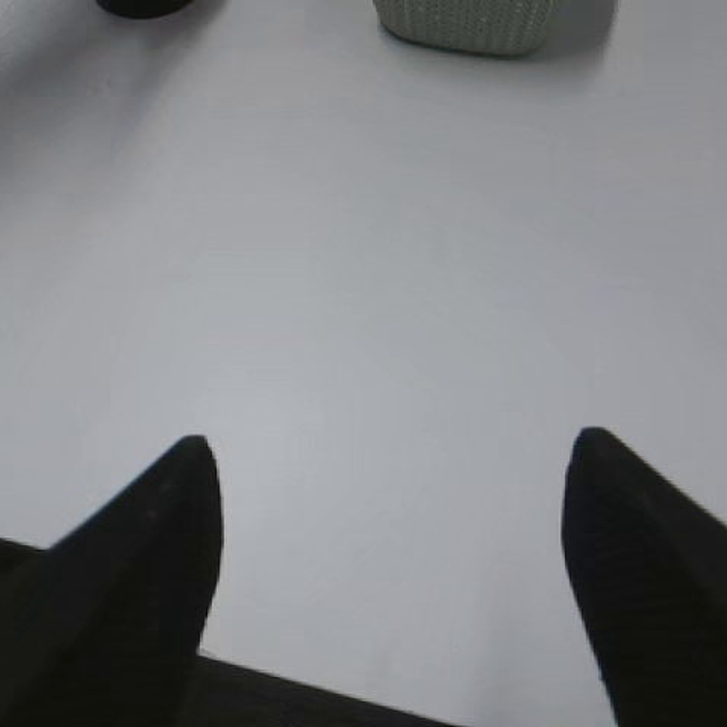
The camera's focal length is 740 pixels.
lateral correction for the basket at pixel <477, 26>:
right
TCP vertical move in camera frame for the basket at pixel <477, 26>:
up
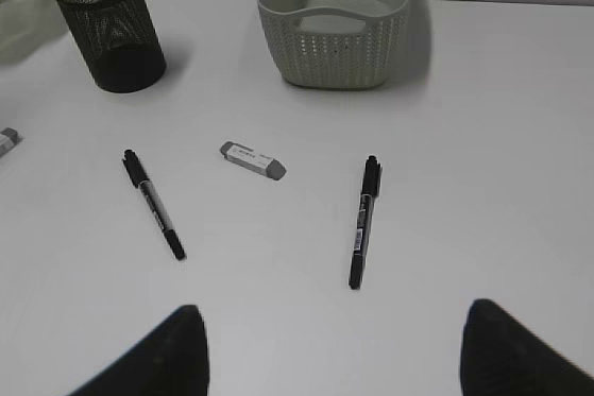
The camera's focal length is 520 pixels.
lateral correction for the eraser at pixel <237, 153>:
left
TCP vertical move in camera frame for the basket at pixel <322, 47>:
up
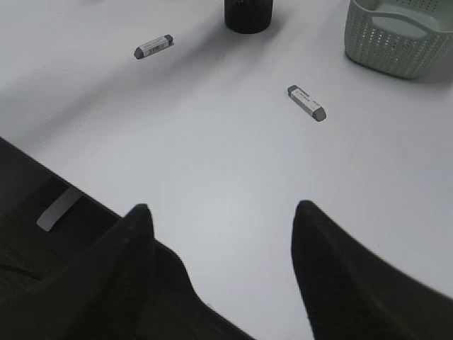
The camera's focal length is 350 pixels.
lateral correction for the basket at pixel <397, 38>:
right
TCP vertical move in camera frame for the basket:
up
